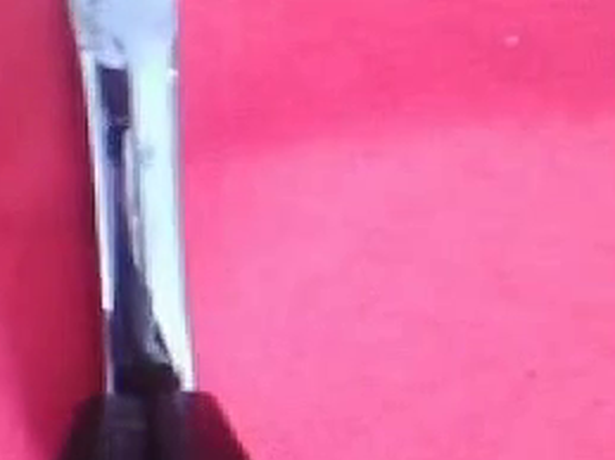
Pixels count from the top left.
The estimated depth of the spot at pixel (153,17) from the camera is twelve centimetres.
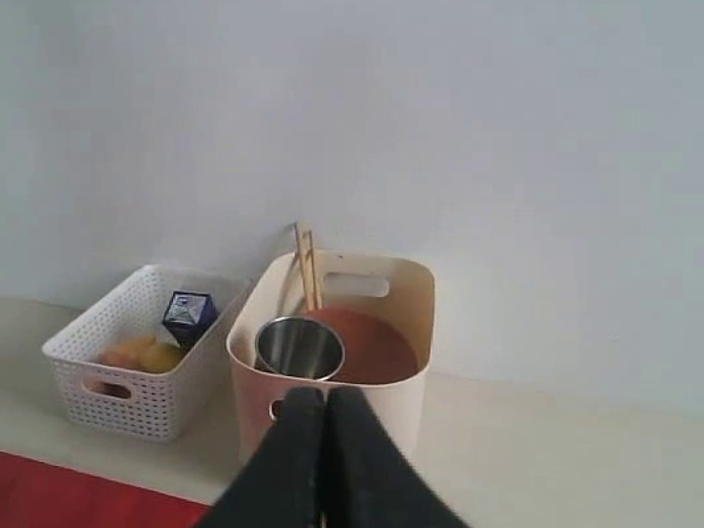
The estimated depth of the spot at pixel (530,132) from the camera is sixty-two centimetres.
